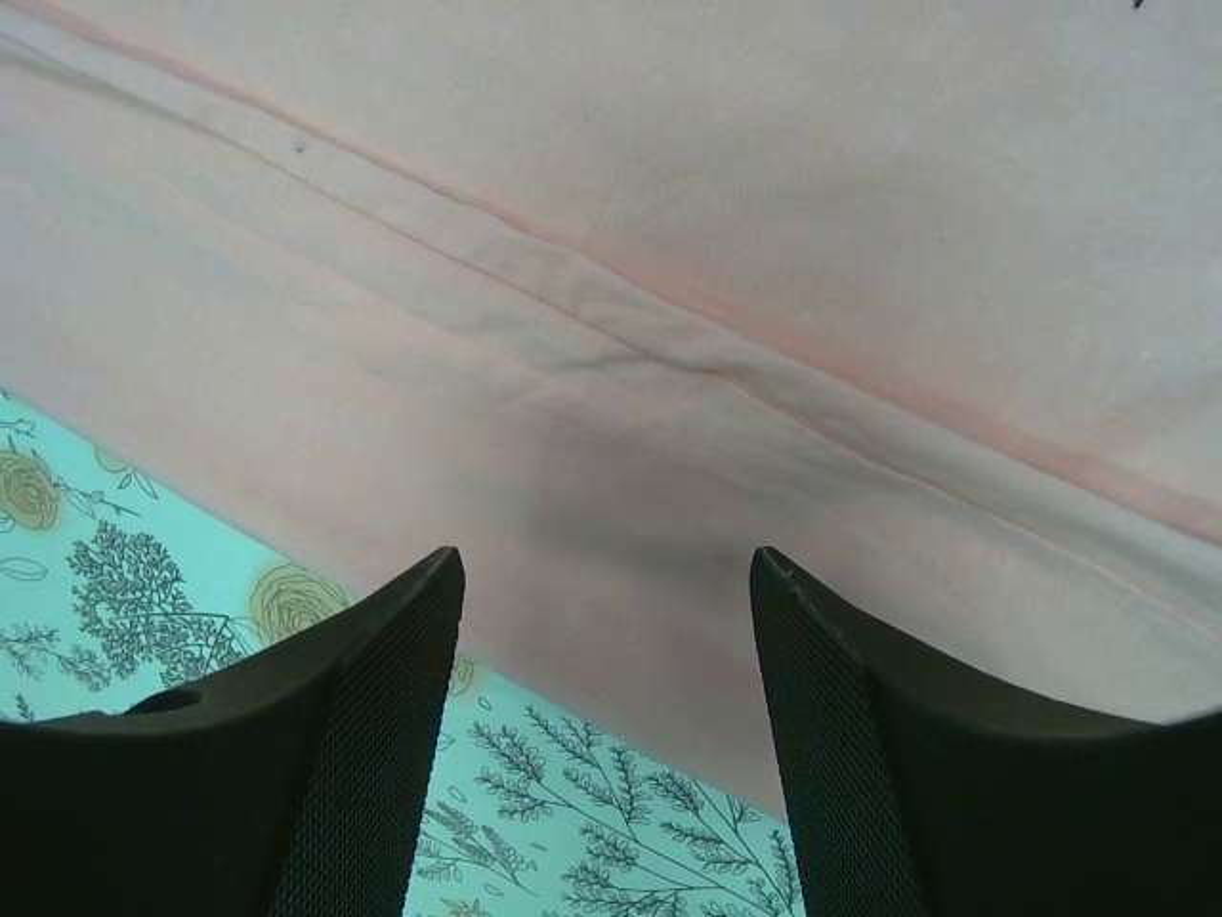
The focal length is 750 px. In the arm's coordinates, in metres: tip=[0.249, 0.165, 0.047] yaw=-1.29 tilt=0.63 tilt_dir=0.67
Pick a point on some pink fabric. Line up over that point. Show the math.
Pink fabric: at (608, 297)
Going straight down, the gripper lands at: (646, 505)
Offset right in the picture ≈ -0.009 m
Offset up in the picture ≈ 0.049 m
Picture right, in the arm's axes = (cos(yaw), sin(yaw)) = (cos(-1.29), sin(-1.29)) = (0.277, -0.961)
Picture up, in the arm's axes = (-sin(yaw), cos(yaw)) = (0.961, 0.277)
Move = offset right * picture right + offset up * picture up = -0.009 * (0.277, -0.961) + 0.049 * (0.961, 0.277) = (0.045, 0.022) m
Target = tip + move = (0.249, 0.165) + (0.045, 0.022) = (0.294, 0.187) m
Distance to move = sqrt(0.045^2 + 0.022^2) = 0.050 m
Already lined up (within 0.02 m)? 0.050 >= 0.02, so no
